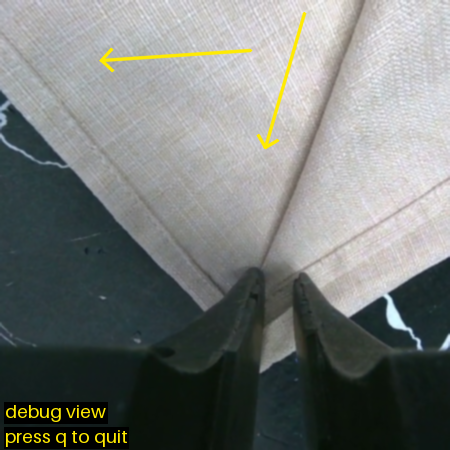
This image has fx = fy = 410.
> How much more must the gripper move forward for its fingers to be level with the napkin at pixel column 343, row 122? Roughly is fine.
1 in
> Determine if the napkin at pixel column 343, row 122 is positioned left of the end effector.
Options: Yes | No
No
